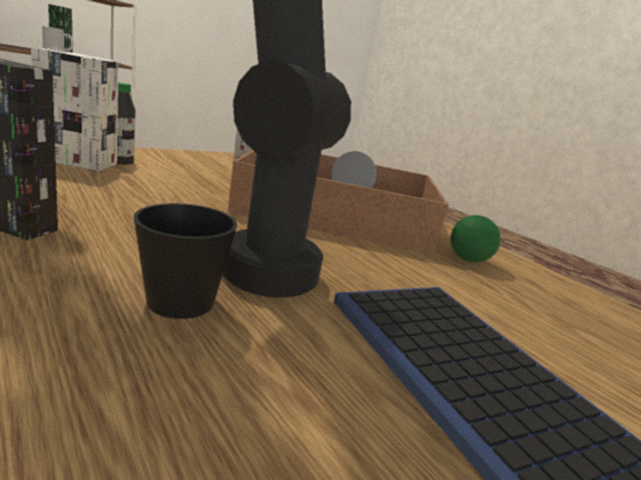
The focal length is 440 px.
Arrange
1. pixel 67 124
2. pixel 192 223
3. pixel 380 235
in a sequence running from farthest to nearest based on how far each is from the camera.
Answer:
pixel 67 124 > pixel 380 235 > pixel 192 223

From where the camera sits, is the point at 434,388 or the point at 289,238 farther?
the point at 289,238

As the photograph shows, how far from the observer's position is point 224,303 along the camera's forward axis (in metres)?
0.396

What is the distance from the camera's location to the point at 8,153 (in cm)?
41.3

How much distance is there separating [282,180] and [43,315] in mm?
219

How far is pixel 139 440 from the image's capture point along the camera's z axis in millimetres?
244

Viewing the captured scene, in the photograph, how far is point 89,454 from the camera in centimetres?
23.1

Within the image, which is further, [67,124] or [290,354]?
[67,124]

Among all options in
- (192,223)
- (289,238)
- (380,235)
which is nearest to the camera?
(192,223)

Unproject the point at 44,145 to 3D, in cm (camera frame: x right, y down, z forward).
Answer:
(-27.0, -9.3, 42.9)

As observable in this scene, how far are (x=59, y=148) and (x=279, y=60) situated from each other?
19.60 inches

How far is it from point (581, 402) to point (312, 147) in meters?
0.295

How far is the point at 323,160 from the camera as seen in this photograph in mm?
785

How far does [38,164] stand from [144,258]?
18.7cm

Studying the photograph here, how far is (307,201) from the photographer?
421 mm

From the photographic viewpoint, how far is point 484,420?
290 millimetres

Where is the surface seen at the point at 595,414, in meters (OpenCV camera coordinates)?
(0.198, 0.126, 0.315)

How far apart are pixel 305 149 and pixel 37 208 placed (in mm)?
281

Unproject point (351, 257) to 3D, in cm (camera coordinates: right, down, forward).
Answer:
(3.9, 2.2, 55.3)

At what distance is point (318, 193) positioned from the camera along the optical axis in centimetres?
60.5

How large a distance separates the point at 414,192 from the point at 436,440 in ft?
1.823

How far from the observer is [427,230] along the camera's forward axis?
60.7 cm
